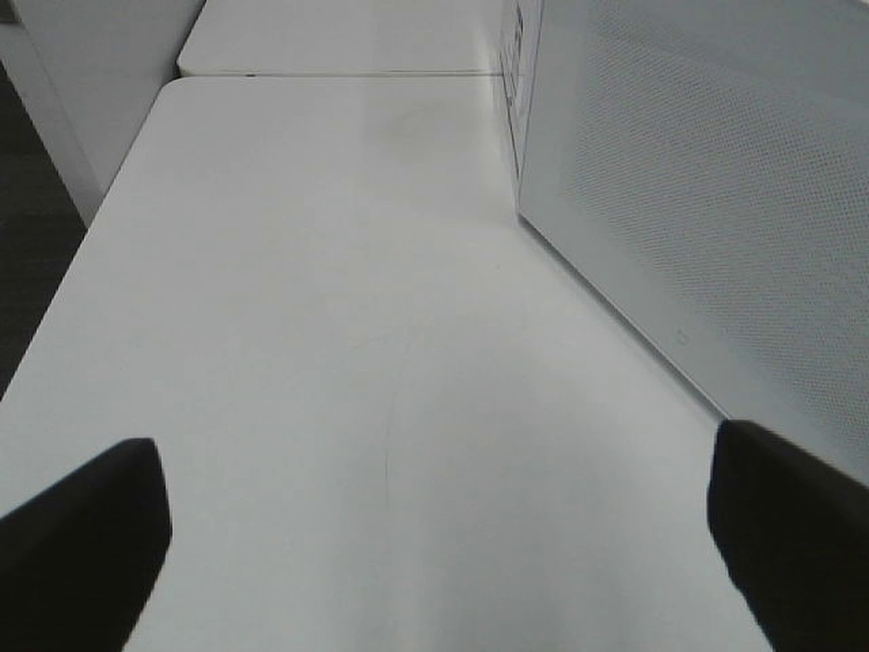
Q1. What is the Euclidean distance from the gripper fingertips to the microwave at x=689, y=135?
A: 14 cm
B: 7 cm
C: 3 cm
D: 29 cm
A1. D

